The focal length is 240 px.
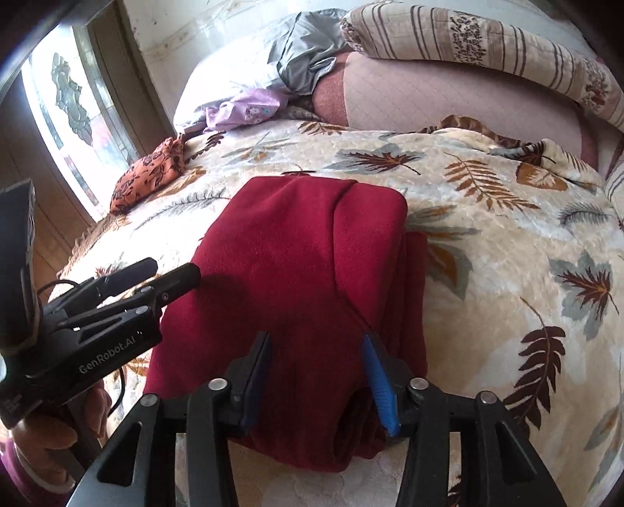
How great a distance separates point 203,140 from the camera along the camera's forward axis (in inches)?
21.91

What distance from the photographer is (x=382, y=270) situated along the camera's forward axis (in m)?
0.150

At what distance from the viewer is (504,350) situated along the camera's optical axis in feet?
0.486

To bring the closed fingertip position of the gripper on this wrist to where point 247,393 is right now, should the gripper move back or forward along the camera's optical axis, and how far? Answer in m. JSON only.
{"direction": "back", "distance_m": 0.057}

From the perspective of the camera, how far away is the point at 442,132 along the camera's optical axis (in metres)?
0.385

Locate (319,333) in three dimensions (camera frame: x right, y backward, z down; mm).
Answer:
(3, -135, 32)

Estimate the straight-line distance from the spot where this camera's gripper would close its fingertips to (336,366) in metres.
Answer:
0.018

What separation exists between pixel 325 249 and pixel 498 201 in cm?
26.8

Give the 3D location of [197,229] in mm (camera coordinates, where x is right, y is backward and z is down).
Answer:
(-171, -321, -70)

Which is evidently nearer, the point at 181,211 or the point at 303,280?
the point at 303,280

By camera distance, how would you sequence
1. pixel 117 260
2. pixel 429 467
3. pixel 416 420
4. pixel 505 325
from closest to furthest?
pixel 429 467, pixel 416 420, pixel 505 325, pixel 117 260

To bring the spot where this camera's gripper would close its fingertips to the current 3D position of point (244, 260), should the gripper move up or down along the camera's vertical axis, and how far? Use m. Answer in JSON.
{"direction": "up", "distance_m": 0.049}

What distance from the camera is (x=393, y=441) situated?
13.0 cm

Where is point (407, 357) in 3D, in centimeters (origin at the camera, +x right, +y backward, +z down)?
(6.0, -14.0, 5.1)

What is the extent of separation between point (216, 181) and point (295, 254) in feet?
1.054

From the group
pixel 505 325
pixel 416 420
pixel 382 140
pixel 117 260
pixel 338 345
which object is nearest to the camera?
pixel 416 420

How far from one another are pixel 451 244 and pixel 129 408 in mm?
377

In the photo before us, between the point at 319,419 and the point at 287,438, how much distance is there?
0.061 feet

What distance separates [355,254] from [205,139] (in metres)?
0.642

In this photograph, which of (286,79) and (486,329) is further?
(286,79)

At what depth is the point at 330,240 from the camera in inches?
6.96

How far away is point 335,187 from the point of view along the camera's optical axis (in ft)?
0.660

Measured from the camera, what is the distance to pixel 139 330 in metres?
0.089

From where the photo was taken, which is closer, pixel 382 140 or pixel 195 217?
pixel 195 217

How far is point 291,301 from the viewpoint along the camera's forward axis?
0.497ft

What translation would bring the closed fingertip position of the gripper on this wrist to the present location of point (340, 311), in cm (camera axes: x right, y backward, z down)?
(1.5, -1.4, -1.6)

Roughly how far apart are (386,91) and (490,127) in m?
0.243
